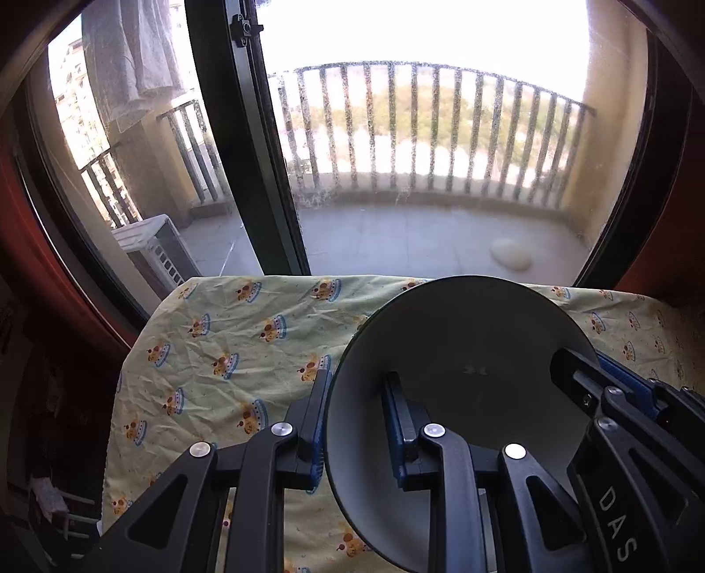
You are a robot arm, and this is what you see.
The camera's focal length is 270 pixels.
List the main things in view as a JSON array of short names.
["grey bowl", "black gripper", "printed cloth", "glass sliding door", "balcony railing", "air conditioner unit", "hanging laundry", "red curtain"]
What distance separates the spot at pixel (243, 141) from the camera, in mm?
I'd estimate 335 mm.
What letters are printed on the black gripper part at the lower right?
DAS
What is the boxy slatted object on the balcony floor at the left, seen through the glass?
An air conditioner outdoor unit
